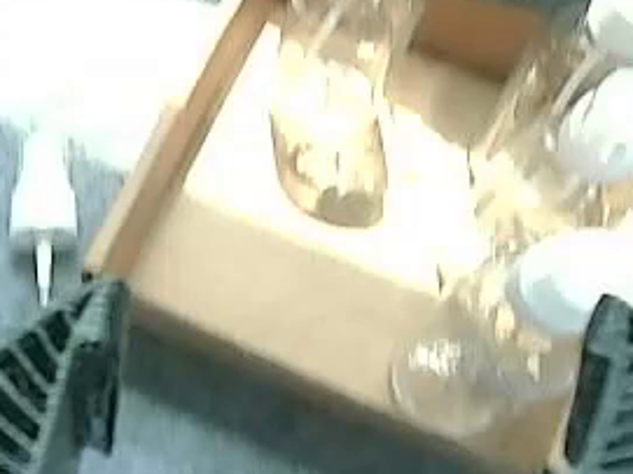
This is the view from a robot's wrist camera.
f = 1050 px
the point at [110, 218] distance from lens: 31.9 centimeters
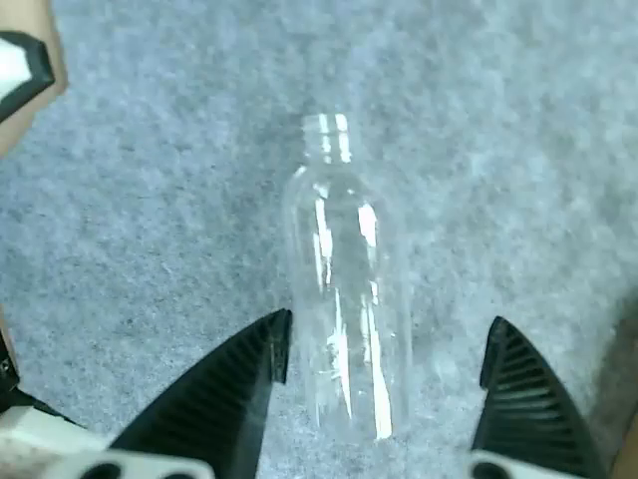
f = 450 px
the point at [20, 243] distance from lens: 17.8 centimeters
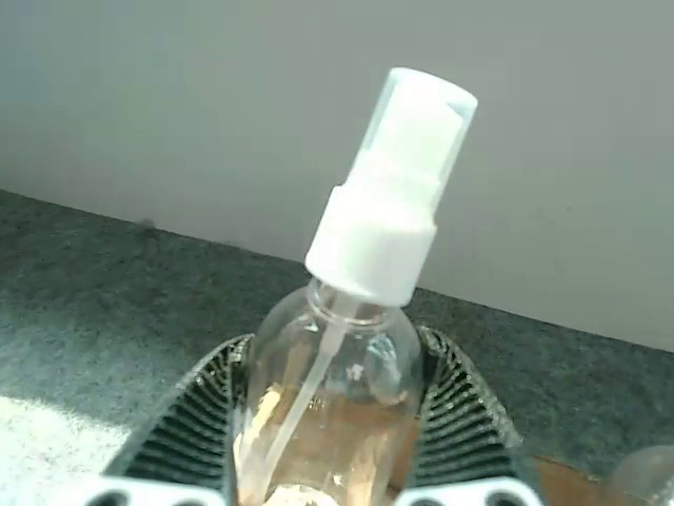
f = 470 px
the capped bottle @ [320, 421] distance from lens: 10.7 centimeters
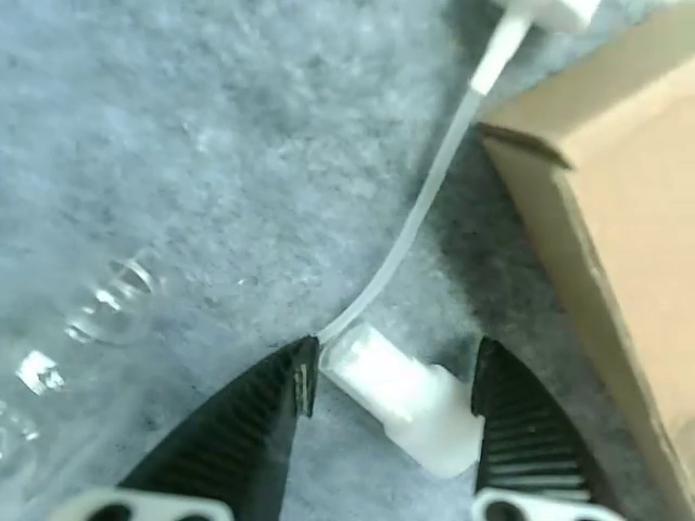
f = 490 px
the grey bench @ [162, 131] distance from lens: 10.9 centimeters
